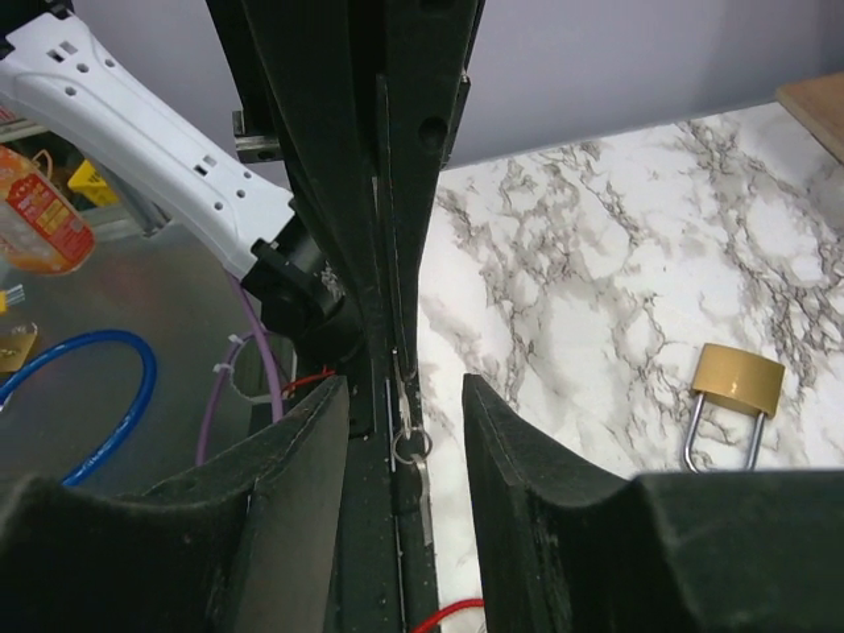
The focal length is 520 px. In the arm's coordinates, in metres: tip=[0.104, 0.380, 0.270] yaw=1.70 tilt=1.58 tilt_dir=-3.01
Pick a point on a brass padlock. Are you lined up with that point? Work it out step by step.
Brass padlock: at (740, 381)
Spot straight below the gripper: (482, 596)
Offset right in the image ≈ 0.203 m
Offset up in the image ≈ 0.129 m
Image right, in the arm's axes = (cos(yaw), sin(yaw)) = (cos(1.70), sin(1.70)) = (-0.129, 0.992)
Image up, in the arm's axes = (-sin(yaw), cos(yaw)) = (-0.992, -0.129)
Move = offset right * image right + offset up * image up = 0.203 * (-0.129, 0.992) + 0.129 * (-0.992, -0.129) = (-0.154, 0.185) m
New position = tip + move = (0.104, 0.380) + (-0.154, 0.185) = (-0.050, 0.565) m
Length of the move = sqrt((-0.154)^2 + 0.185^2) = 0.241 m
Lined up (within 0.02 m)? 0.241 >= 0.02, so no
